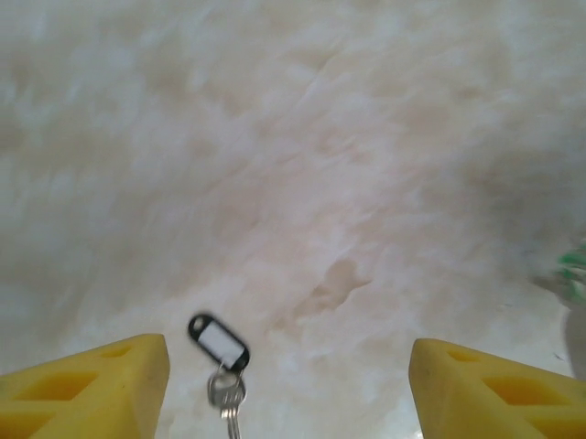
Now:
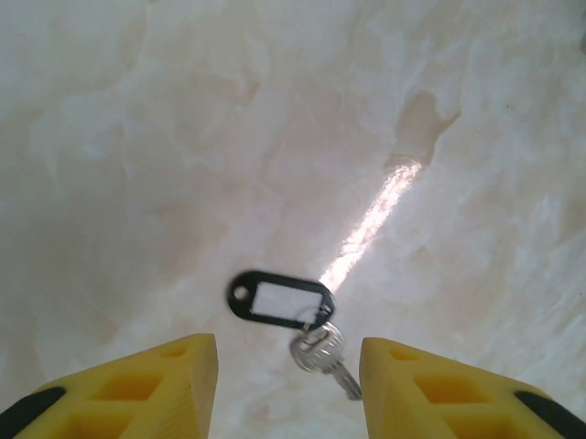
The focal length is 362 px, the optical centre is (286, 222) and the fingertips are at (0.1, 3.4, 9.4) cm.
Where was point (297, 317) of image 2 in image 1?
[222, 357]
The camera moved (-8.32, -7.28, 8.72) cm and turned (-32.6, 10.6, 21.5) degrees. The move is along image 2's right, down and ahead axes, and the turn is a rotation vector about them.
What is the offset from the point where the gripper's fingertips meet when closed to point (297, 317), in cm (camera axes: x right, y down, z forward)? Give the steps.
Match in image 1: (222, 357)
Lens distortion: small
Corrected for the turn = (222, 357) rotated by (32.6, -10.6, -21.5) degrees = (171, 176)
Disparity in y = 176 - 317 = -141 px
Pixels from centre = 176 - 222 = -46 px
Depth = (focal length × move down - pixels from centre × move ahead) / disparity = (362 × (-7.28) - (-46) × 8.72) / (-141) = (-2635.36 - (-401.12)) / (-141) = -2234.24 / (-141) = 15.8 cm
Right of the camera = (x - centre x) × depth / focal length = (297 - 286) × 15.8 / 362 = 0.5 cm
Down from the camera = (y - centre y) × depth / focal length = (317 - 222) × 15.8 / 362 = 4.1 cm
From the fingertips = (right, down, depth) - fingertips = (0.5, 4.1, 15.8) - (0.1, 3.4, 9.4) = (0.4, 0.7, 6.4) cm
Between the fingers? no
